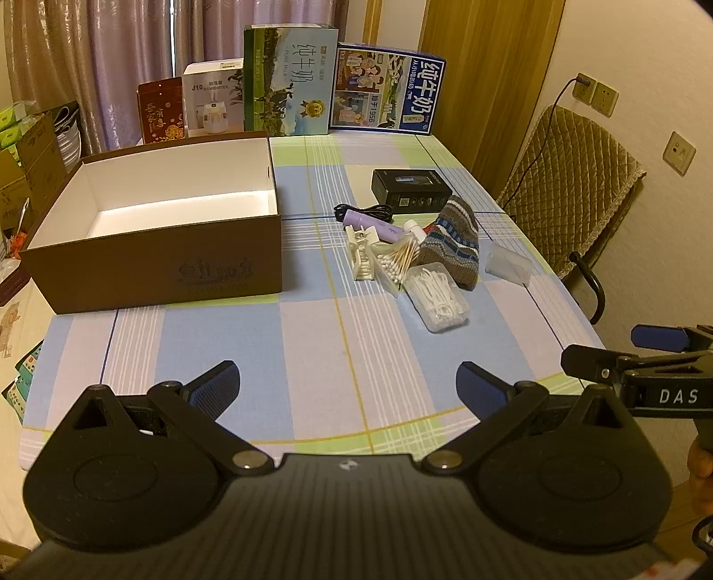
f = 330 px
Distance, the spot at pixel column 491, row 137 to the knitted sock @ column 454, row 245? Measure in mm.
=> About 780 mm.
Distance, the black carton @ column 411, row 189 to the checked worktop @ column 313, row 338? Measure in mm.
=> About 314 mm.
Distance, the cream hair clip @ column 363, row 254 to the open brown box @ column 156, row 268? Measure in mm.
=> About 261 mm.
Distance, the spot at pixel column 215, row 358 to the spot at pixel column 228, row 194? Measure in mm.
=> About 322 mm.
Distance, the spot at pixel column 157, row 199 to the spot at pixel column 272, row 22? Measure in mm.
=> About 1211 mm.
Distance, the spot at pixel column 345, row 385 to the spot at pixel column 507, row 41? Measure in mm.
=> About 1058 mm.
